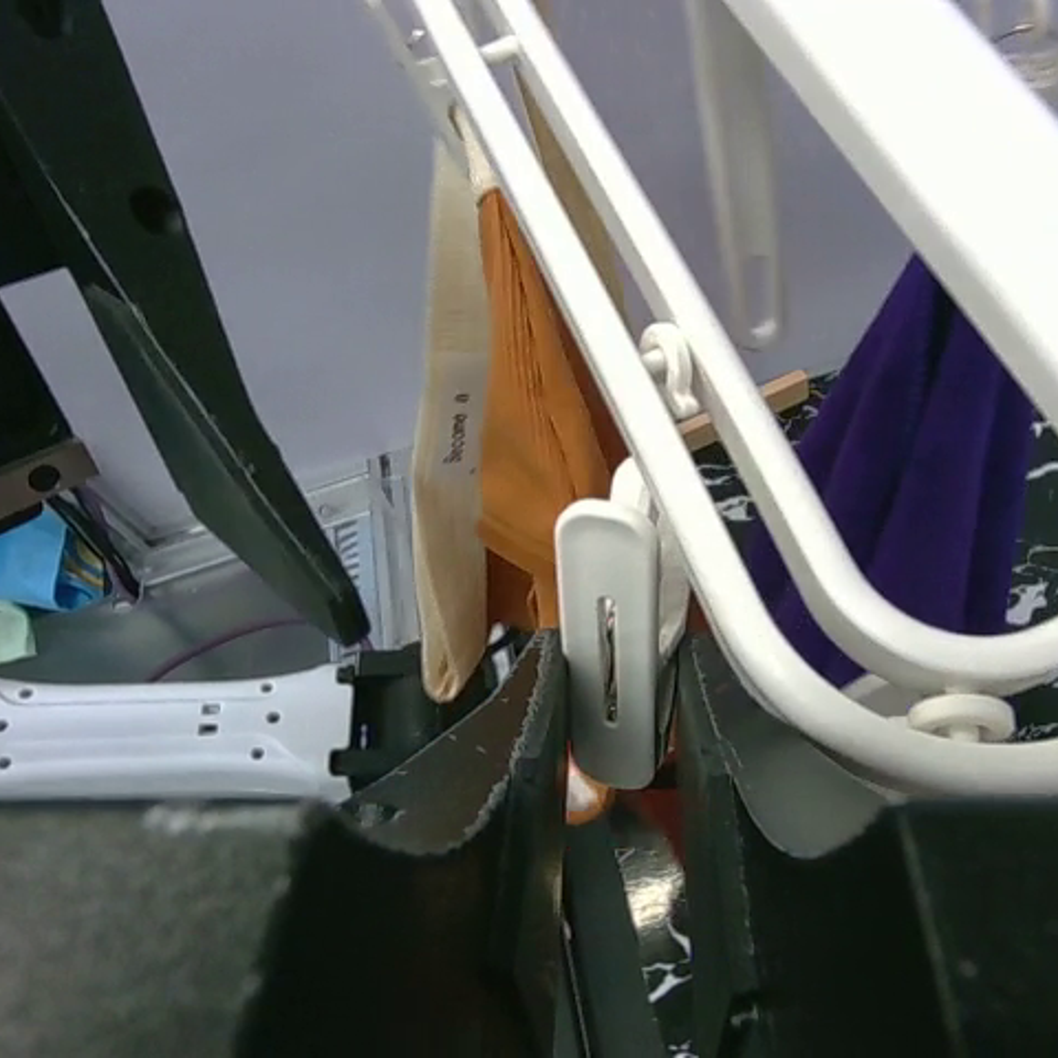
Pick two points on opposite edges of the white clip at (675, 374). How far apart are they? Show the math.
True size ≈ 1.3 cm
Endpoints: (651, 325), (695, 413)
Apparent size = √((695 - 651)² + (413 - 325)²) = 98 px
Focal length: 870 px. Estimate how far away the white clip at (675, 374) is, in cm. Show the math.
Distance from the camera = focal length · true size / apparent size = 870 · 1.3 / 98 = 11.5 cm
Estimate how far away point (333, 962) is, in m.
0.03
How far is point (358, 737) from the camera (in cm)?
42.0
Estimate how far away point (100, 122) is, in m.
0.14
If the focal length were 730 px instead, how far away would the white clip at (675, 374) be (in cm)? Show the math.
Distance from the camera = focal length · true size / apparent size = 730 · 1.3 / 98 = 9.7 cm
